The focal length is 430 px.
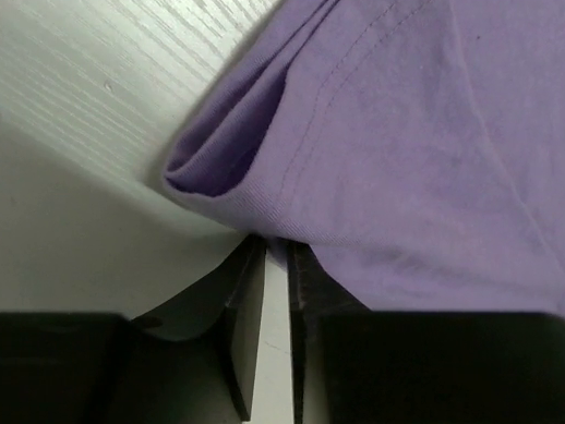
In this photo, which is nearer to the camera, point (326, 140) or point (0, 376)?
point (0, 376)

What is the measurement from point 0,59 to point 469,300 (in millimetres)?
236

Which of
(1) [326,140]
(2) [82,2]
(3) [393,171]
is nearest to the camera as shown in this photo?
(2) [82,2]

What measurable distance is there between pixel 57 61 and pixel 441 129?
13.7 cm

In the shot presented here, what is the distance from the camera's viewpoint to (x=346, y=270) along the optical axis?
0.579 feet

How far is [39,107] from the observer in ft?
0.34

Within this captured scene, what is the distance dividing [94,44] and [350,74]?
78mm

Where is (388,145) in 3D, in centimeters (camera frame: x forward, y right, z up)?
(16.2, 4.1, 2.5)

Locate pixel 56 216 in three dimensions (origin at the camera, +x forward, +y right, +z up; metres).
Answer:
(0.115, -0.060, -0.001)

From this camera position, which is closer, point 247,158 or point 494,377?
point 494,377

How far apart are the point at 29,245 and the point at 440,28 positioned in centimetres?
14.4

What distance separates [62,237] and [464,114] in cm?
15.1

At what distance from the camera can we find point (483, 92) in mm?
178

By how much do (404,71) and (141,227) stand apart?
0.10 meters

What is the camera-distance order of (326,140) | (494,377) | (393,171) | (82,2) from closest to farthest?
(494,377) < (82,2) < (326,140) < (393,171)

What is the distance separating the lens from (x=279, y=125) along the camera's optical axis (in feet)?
0.43

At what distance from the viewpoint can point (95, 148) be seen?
112mm

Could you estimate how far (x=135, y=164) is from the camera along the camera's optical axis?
11.9cm

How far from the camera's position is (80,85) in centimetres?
10.5

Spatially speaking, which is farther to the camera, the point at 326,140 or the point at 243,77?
the point at 326,140

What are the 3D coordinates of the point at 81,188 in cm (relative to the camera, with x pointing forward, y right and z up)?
(11.5, -5.4, 0.6)

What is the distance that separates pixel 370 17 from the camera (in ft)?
0.44

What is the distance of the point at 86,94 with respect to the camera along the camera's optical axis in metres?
0.11
